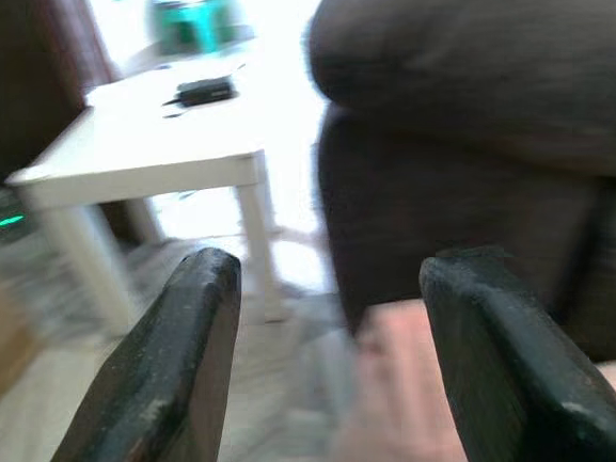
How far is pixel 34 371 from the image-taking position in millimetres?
815

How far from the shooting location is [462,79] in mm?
258

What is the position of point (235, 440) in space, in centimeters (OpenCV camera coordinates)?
(-11.4, 33.0, 67.0)

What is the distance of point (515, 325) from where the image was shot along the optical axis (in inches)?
2.51

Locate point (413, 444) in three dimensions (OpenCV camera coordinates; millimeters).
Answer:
(84, 170, 339)

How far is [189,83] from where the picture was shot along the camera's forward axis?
0.83 meters

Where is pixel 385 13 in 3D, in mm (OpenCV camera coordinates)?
(46, -129, 257)

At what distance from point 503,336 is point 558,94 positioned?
24.4 cm

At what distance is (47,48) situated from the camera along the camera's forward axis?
2.670 feet

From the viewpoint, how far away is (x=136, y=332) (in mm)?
66

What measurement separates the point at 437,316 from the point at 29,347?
3.122ft

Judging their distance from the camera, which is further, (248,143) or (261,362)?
(261,362)

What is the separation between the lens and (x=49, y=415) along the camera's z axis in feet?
2.48

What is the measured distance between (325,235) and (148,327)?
34.6 cm

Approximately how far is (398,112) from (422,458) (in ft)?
0.87

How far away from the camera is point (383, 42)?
25.9 cm

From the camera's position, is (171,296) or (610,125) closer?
(171,296)

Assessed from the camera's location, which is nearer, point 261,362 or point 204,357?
point 204,357

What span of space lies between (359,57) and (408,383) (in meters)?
0.25

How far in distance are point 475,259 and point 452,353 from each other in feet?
0.06

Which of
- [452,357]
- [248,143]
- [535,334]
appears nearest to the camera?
[535,334]

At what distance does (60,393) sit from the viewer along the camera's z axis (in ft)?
2.57

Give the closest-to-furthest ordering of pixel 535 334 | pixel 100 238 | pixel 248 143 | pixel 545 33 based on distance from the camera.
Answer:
1. pixel 535 334
2. pixel 545 33
3. pixel 248 143
4. pixel 100 238
